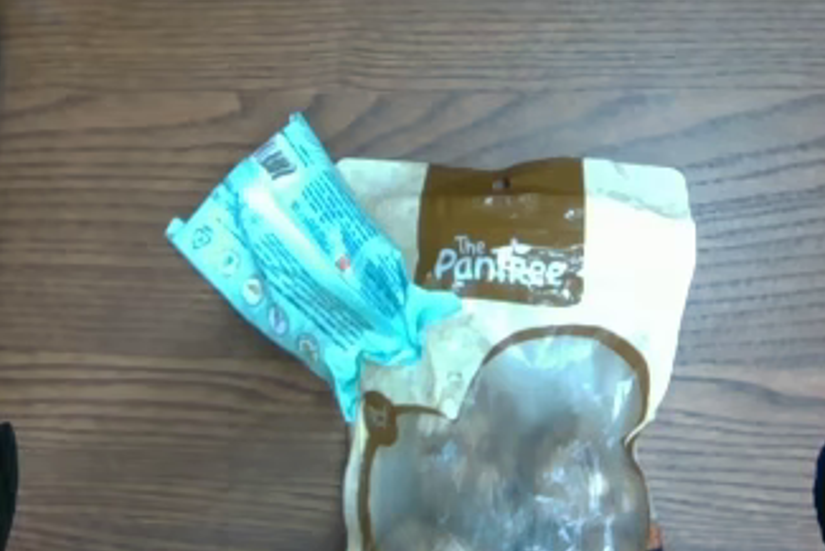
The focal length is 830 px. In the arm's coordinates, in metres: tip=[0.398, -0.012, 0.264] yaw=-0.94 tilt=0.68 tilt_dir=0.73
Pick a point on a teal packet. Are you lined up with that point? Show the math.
Teal packet: at (280, 242)
Where the gripper would land if lowered vertically: (436, 374)
Error right in the image ≈ -0.063 m
Error up in the image ≈ 0.051 m
Image right, in the arm's axes = (cos(yaw), sin(yaw)) = (cos(-0.94), sin(-0.94)) = (0.590, -0.808)
Image up, in the arm's axes = (-sin(yaw), cos(yaw)) = (0.808, 0.590)
Move = error right × image right + error up × image up = -0.063 × (0.590, -0.808) + 0.051 × (0.808, 0.590) = (0.004, 0.081) m
New position = tip + move = (0.398, -0.012) + (0.004, 0.081) = (0.402, 0.069) m
Distance to move = √(0.004² + 0.081²) = 0.081 m
Lined up (within 0.02 m)? 0.081 ≥ 0.02, so no
